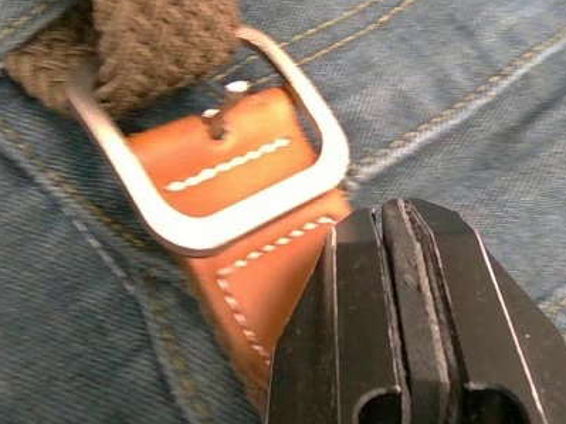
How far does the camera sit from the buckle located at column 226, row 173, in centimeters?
Around 10.5 centimeters.
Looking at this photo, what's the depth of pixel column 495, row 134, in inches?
It's about 5.3 inches away.
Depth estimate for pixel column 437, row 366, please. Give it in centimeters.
5.9 centimeters, roughly.
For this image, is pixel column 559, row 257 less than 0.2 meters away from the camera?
yes
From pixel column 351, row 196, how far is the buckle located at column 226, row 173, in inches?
Looks like 1.3 inches.
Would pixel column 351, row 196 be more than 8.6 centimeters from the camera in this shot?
yes
